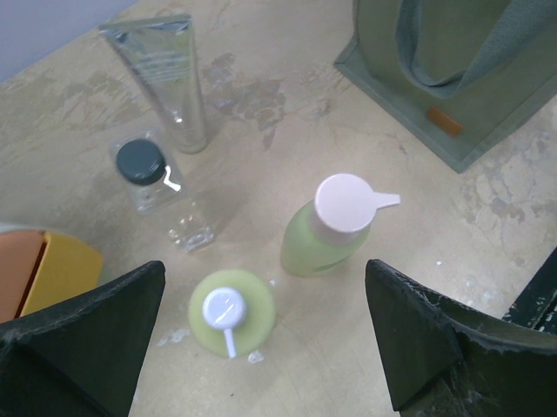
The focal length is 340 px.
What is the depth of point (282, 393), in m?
0.373
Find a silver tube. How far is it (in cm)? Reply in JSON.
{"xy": [155, 48], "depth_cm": 30.0}
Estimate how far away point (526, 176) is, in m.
0.474
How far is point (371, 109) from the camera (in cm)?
49.6
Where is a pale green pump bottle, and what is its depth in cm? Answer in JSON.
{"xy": [327, 230], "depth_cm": 25.7}
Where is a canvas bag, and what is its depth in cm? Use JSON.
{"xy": [461, 69], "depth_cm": 34.1}
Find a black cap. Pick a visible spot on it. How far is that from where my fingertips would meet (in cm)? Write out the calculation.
Where the fingertips would meet: pixel (264, 268), depth ≈ 14.8 cm
Black cap: pixel (140, 160), depth ≈ 25.9 cm
Ahead = object depth - fingertip depth = 25.9 - 14.8 = 11.1 cm
Right of the fingertips ≈ -10.1 cm
Down from the fingertips ≈ -6.4 cm
Total distance = √(ahead² + right² + down²) = √(11.1² + (-10.1)² + (-6.4)²) = 16.3 cm
